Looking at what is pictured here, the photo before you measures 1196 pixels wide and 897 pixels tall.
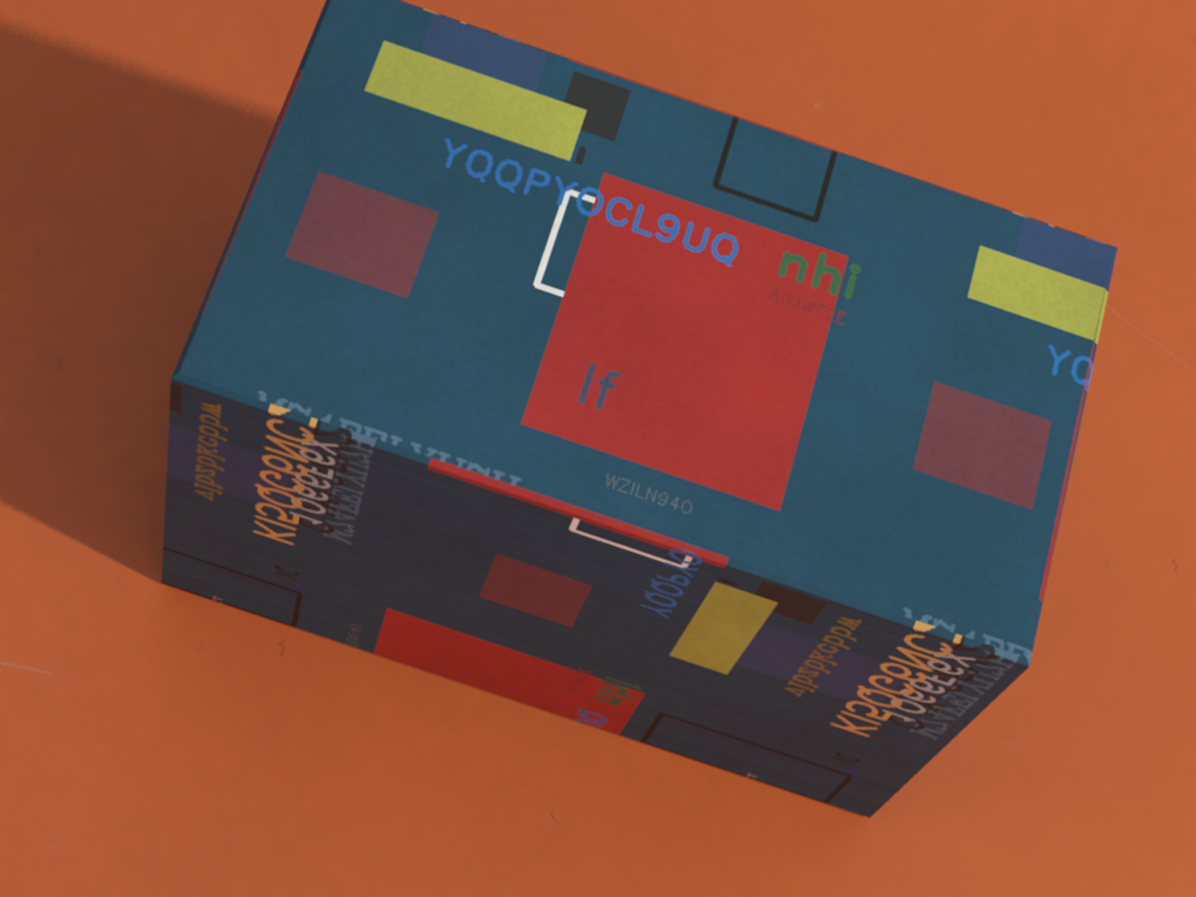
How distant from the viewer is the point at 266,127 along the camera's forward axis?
0.416m

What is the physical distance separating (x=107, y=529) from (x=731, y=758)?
0.105 m

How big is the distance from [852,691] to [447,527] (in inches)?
2.45

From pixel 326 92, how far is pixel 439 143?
0.017 metres

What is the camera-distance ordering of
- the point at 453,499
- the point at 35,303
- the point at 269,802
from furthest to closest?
the point at 35,303
the point at 269,802
the point at 453,499

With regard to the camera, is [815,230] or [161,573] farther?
[161,573]

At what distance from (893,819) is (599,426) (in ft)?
0.336

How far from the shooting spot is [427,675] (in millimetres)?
381

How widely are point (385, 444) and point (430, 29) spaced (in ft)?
0.211

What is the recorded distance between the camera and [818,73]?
1.448ft

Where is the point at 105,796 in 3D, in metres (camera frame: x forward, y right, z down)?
(0.364, -0.074, 0.053)

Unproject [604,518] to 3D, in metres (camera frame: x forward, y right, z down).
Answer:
(0.314, 0.001, 0.009)

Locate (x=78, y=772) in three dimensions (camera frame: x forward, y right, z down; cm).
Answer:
(36.5, -7.9, 4.9)

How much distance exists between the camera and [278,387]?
31.2 cm

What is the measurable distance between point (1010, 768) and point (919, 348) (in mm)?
92

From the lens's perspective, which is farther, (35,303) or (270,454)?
(35,303)

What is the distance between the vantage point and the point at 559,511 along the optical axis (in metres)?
0.314

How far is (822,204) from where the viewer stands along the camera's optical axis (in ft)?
1.112

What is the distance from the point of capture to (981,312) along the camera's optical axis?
1.104 feet

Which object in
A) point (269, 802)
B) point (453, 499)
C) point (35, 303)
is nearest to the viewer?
point (453, 499)

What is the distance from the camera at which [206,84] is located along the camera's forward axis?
0.417 m

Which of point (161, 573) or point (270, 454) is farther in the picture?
point (161, 573)

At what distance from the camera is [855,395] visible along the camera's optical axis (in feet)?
1.074
